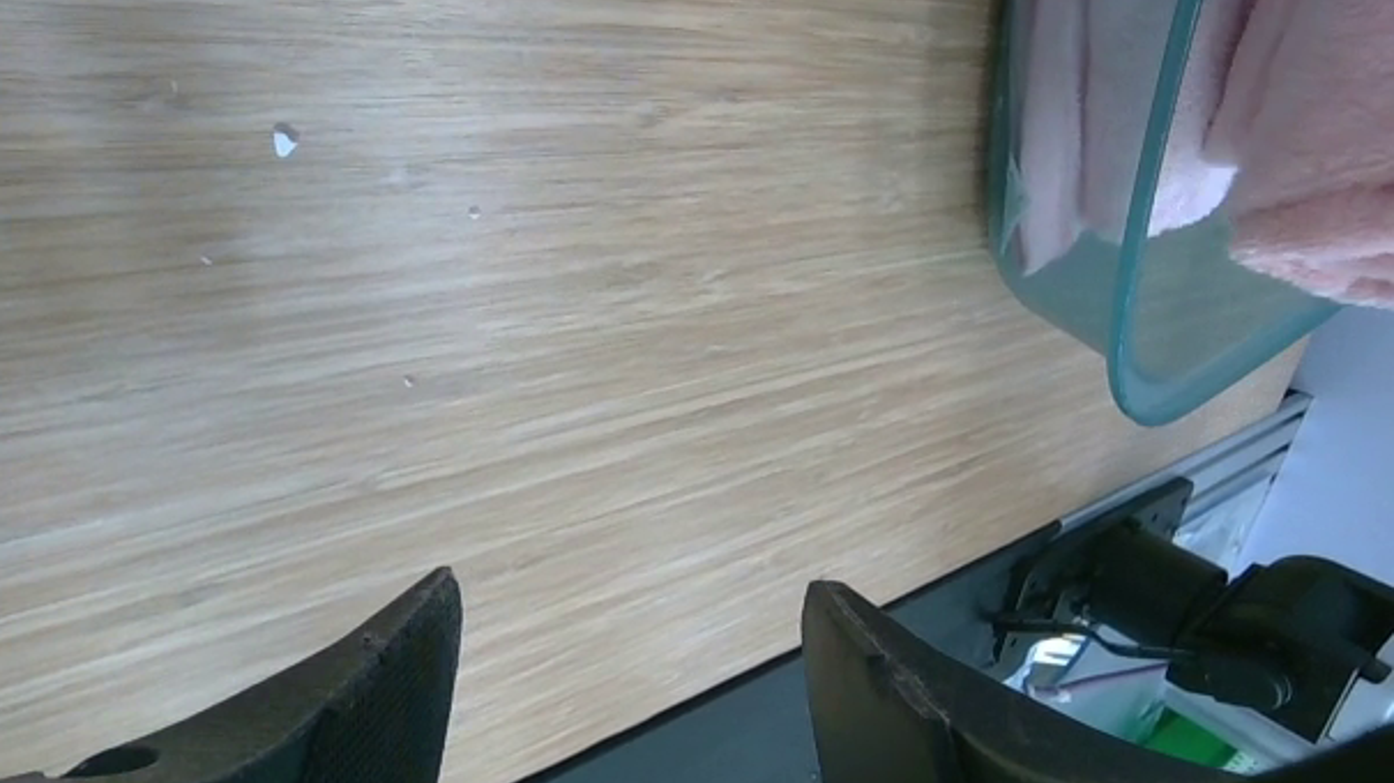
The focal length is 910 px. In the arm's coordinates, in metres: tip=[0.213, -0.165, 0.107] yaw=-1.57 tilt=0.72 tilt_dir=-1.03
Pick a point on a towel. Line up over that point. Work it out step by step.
Towel: pixel (1305, 116)
Spot straight below the gripper: (392, 388)
Gap right in the picture ≈ 0.216 m
Gap up in the picture ≈ 0.055 m
Picture right, in the arm's axes = (cos(yaw), sin(yaw)) = (cos(-1.57), sin(-1.57)) = (0.001, -1.000)
Picture up, in the arm's axes = (-sin(yaw), cos(yaw)) = (1.000, 0.001)
Move = gap right × picture right + gap up × picture up = 0.216 × (0.001, -1.000) + 0.055 × (1.000, 0.001) = (0.055, -0.216) m
Target = tip + move = (0.213, -0.165) + (0.055, -0.216) = (0.268, -0.381) m
Distance to move = √(0.055² + (-0.216)²) = 0.223 m
Lined up before moving (within 0.02 m)? 0.223 ≥ 0.02, so no
